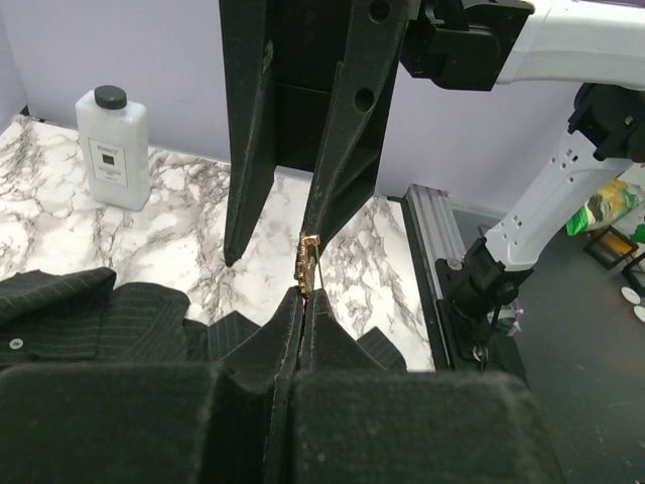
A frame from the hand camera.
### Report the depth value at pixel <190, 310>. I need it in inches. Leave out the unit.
20.7

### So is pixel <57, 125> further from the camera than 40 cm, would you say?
yes

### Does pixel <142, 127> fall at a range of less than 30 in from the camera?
yes

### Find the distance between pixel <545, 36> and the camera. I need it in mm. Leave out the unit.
273

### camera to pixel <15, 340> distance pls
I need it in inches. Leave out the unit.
16.7

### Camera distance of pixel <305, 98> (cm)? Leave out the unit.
19.1

